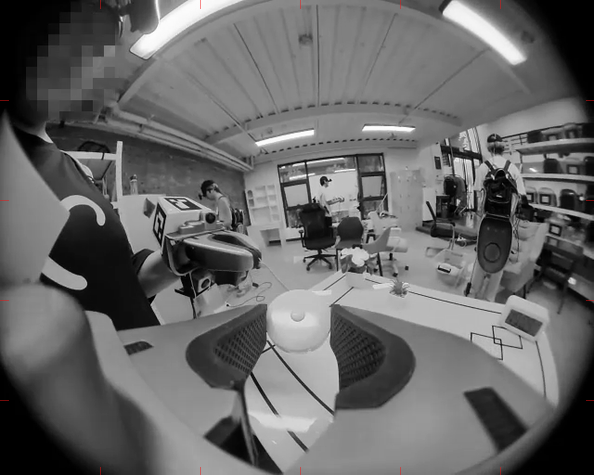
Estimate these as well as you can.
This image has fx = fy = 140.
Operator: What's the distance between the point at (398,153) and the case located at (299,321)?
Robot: 5.34 metres
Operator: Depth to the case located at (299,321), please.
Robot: 0.10 metres
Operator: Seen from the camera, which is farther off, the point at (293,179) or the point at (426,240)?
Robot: the point at (293,179)
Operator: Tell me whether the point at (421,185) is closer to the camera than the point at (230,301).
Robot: no
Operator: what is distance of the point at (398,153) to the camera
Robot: 3.46 metres
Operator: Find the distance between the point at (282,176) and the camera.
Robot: 4.24 metres
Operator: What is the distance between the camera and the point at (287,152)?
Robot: 3.87 metres
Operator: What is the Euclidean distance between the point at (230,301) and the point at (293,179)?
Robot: 3.78 metres
